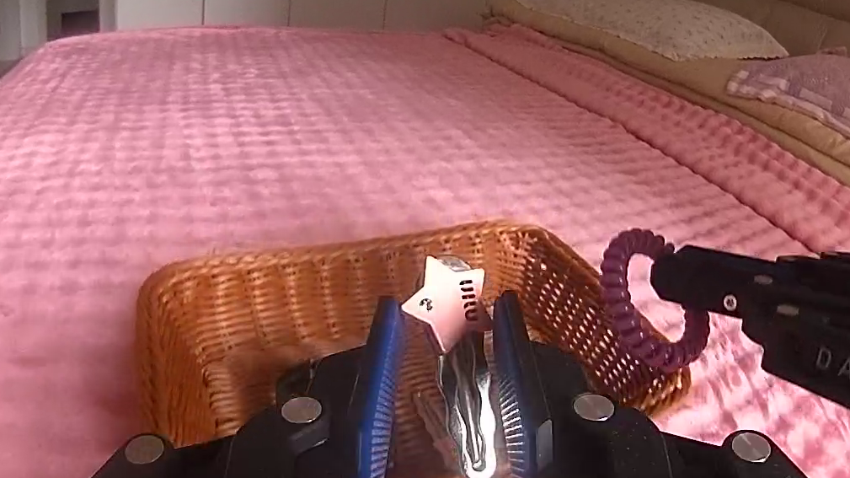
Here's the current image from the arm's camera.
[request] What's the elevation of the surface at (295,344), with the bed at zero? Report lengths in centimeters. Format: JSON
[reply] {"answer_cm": 0.0}
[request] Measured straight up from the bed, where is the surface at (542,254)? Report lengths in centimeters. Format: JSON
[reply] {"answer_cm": 5.0}
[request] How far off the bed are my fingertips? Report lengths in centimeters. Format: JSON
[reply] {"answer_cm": 16.3}
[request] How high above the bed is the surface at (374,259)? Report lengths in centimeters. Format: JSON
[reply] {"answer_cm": 4.9}
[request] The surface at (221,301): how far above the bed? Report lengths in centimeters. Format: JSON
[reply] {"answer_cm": 3.4}
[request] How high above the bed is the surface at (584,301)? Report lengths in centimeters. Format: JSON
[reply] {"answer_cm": 4.5}
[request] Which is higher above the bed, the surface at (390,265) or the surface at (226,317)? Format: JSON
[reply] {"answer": "surface at (390,265)"}
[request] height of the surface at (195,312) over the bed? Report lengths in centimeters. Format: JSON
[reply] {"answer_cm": 3.3}
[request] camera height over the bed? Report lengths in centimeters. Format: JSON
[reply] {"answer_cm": 25.0}
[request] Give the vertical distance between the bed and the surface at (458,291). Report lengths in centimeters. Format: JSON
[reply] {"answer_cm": 17.1}
